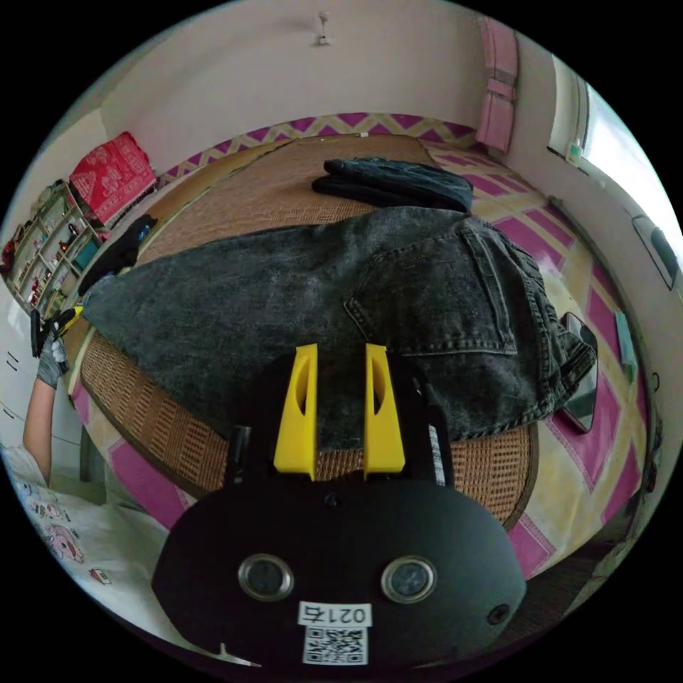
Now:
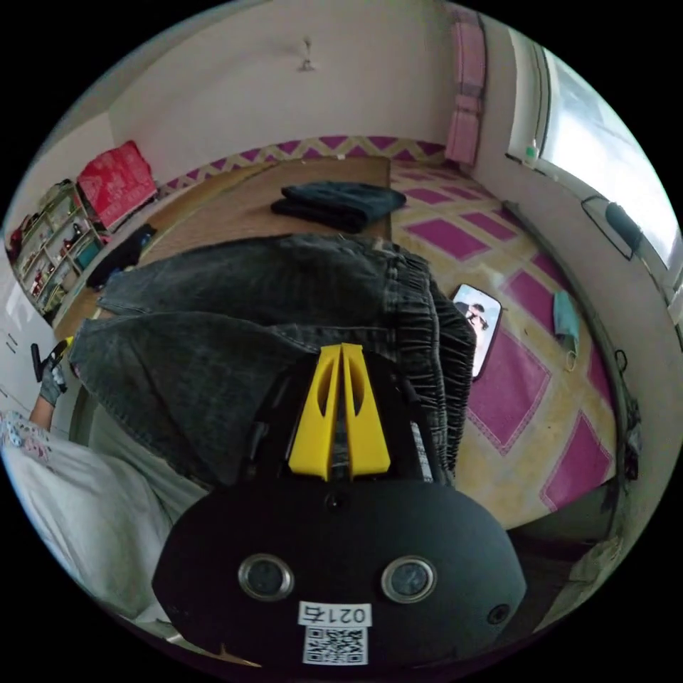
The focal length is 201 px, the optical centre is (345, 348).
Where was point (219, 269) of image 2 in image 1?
[258, 272]
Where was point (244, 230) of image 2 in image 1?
[278, 213]
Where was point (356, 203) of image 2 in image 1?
[441, 188]
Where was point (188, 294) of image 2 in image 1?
[211, 312]
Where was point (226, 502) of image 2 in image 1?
on the gripper
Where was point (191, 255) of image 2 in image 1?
[205, 250]
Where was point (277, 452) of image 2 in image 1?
on the gripper
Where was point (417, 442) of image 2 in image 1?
on the gripper
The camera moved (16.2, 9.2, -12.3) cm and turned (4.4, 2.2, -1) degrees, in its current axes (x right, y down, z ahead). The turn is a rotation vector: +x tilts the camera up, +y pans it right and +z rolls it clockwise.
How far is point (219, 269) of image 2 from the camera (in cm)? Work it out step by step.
Match in image 1: (258, 272)
Lens distortion: too large to triangulate
Depth ~ 42.5 cm
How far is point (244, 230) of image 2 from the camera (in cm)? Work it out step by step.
Match in image 1: (278, 213)
Lens distortion: too large to triangulate
Depth ~ 55.5 cm
